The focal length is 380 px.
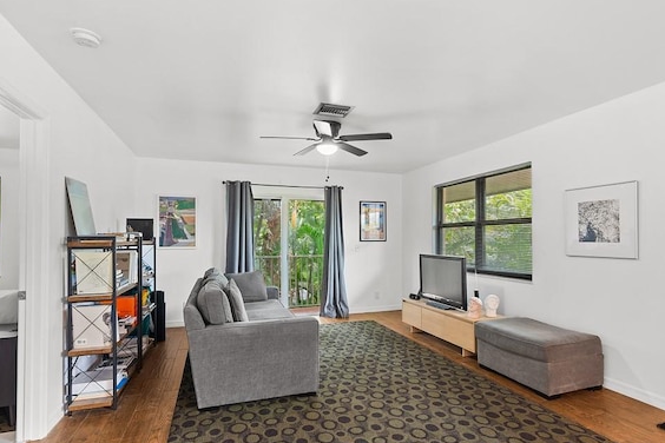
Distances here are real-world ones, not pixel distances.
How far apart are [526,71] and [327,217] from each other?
3895 mm

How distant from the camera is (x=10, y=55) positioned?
214 cm

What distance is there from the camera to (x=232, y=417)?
105 inches

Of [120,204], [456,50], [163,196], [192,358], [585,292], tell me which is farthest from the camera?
[163,196]

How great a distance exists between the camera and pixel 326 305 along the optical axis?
5.93 meters

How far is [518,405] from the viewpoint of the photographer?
275cm

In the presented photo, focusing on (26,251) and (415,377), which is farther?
(415,377)

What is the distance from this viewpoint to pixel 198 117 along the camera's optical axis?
368 centimetres

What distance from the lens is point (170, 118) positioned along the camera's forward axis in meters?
3.72

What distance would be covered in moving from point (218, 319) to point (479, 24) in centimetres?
259

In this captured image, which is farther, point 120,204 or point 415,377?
point 120,204

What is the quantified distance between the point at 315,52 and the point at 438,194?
383 centimetres

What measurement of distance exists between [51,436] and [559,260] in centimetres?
426

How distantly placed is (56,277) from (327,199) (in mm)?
3962

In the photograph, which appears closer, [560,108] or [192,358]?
[192,358]

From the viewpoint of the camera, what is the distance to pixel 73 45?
234 centimetres

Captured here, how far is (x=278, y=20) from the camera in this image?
2059 mm

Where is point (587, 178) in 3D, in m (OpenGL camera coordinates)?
(2.29, 0.38, -3.31)

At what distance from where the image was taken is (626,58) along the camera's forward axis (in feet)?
7.90

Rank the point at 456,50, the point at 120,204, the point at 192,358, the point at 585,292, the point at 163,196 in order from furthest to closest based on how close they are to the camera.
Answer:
the point at 163,196
the point at 120,204
the point at 585,292
the point at 192,358
the point at 456,50

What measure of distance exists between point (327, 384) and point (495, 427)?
137cm

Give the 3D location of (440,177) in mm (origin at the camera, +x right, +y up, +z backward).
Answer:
(1600, 649, -5544)

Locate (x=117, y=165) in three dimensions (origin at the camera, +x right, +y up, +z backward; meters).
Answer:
(-2.38, 0.62, -4.34)
